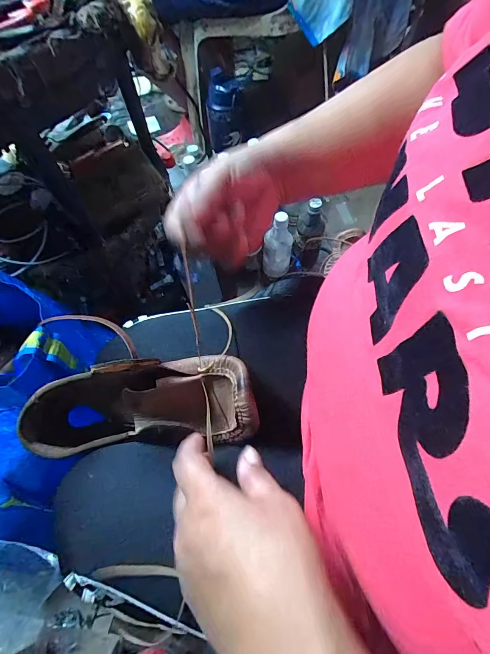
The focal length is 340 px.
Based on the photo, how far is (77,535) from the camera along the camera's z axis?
0.303m

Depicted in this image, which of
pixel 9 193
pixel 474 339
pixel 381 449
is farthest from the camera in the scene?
pixel 9 193

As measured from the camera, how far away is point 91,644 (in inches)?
17.11

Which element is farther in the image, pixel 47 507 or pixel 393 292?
pixel 47 507

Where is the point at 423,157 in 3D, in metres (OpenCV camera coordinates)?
(0.086, -0.082, 0.163)

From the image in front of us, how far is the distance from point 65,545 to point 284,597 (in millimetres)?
243

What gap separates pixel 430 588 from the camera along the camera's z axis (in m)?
0.135

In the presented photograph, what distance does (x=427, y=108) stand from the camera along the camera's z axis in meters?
0.182

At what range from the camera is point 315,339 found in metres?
0.257

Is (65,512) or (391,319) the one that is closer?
(391,319)

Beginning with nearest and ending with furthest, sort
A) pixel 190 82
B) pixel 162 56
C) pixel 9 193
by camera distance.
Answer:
pixel 162 56 < pixel 9 193 < pixel 190 82

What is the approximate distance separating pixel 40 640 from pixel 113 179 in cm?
66.2

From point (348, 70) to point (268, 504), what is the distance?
98.2cm

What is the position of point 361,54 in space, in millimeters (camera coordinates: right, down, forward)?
(276, -644, 802)

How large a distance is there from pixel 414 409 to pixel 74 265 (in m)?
0.573

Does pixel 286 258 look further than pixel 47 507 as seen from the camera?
Yes

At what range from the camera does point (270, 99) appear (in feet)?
3.547

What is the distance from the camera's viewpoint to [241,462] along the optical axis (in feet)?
0.779

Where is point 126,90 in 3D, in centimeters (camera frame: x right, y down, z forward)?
(-18.4, -36.8, 52.8)

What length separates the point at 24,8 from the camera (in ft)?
1.162

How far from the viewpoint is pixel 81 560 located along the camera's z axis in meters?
0.291

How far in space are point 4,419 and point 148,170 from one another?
461 mm

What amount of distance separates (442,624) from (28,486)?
1.474 ft
